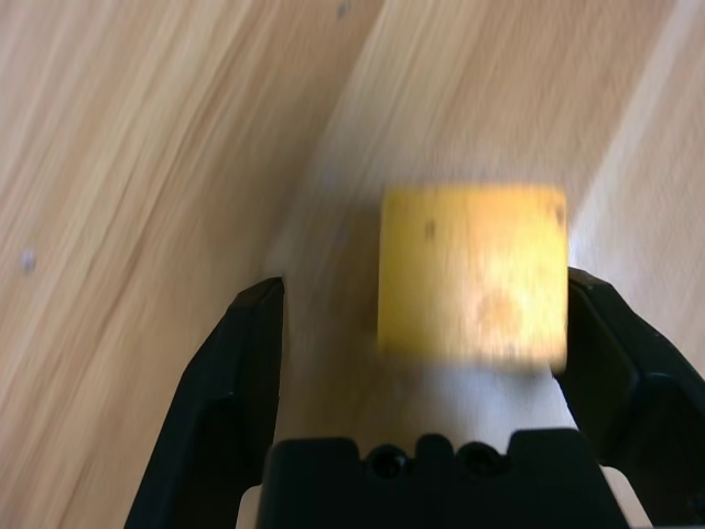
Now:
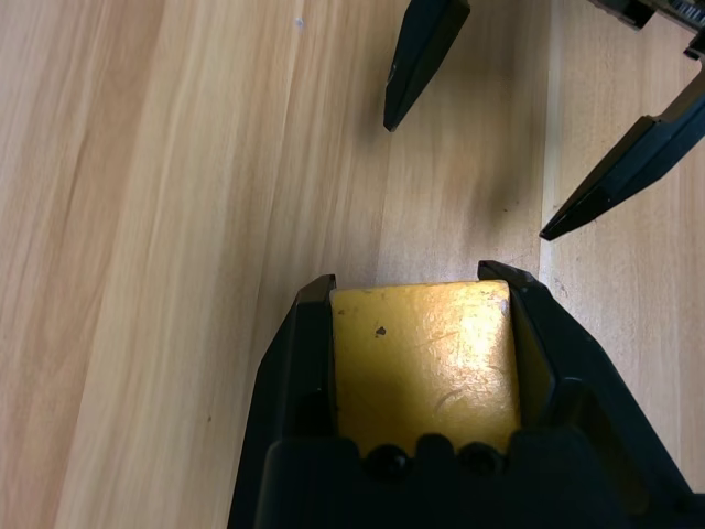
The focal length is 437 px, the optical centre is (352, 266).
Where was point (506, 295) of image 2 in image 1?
moved
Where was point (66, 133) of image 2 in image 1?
out of view
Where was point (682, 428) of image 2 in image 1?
out of view
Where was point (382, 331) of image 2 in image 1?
moved
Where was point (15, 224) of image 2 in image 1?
out of view
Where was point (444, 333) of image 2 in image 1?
moved
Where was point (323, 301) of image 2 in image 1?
on the gripper
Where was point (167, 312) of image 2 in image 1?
out of view
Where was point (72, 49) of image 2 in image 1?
out of view
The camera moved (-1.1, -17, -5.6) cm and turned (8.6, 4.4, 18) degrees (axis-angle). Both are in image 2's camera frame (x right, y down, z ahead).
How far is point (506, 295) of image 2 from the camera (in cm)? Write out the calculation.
Same point in image 1: it moved, so can't triangulate
Estimated depth ≈ 10.4 cm
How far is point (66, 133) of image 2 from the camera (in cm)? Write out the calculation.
Same point in image 1: out of view, so can't triangulate
Estimated depth ≈ 23.6 cm
